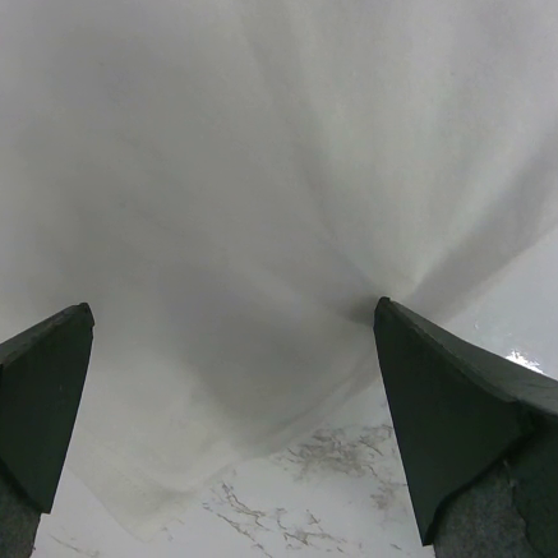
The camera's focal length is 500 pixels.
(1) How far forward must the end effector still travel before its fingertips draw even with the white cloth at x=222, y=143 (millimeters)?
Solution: about 30 mm
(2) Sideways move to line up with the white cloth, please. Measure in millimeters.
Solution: left 2 mm
